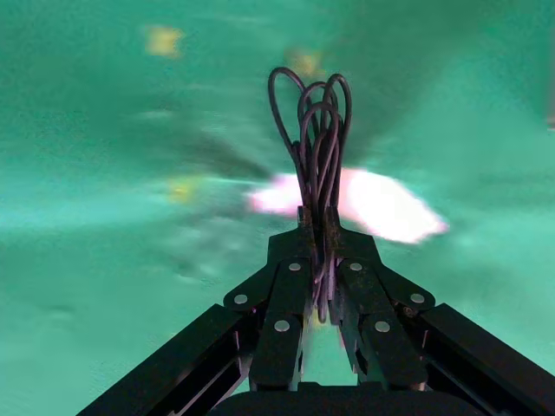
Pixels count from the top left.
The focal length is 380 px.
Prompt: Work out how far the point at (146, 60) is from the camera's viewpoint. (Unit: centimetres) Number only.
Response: 18.3

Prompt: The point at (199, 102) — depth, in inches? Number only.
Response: 7.4

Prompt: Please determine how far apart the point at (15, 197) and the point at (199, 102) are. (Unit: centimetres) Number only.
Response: 9.2

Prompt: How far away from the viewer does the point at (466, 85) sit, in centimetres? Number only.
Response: 21.7

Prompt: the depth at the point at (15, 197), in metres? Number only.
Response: 0.171

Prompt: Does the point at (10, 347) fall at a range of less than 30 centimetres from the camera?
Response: Yes.

